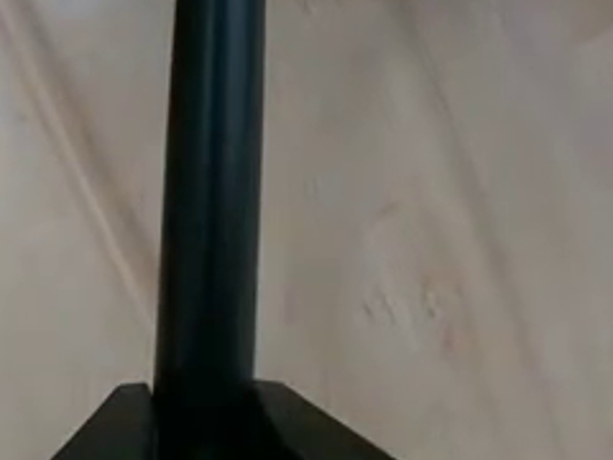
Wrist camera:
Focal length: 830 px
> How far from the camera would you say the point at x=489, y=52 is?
14.5 centimeters
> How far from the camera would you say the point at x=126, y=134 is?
15.3 centimeters
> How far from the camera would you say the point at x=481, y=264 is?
14.0 centimeters
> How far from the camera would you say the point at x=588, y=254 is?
13.8 centimeters
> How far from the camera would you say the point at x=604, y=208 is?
13.9 centimeters
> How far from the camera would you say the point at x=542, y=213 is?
14.0 centimeters
